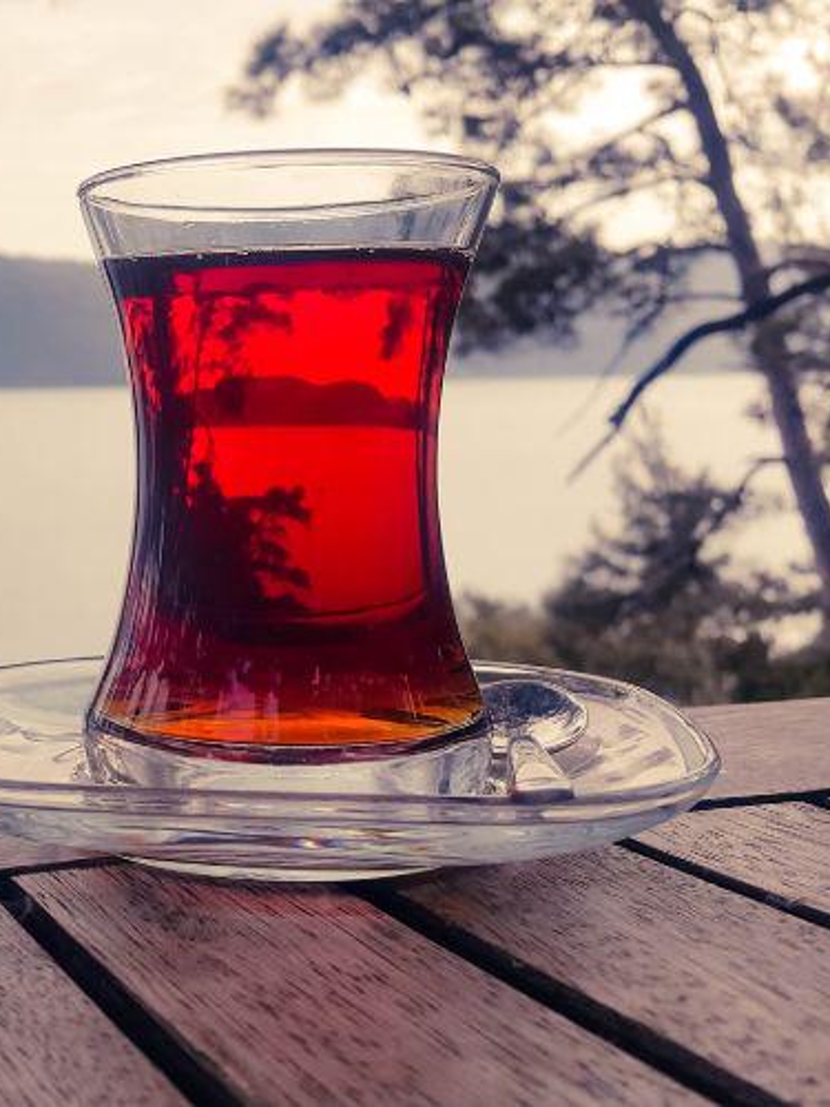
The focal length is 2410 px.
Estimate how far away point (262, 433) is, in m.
0.31
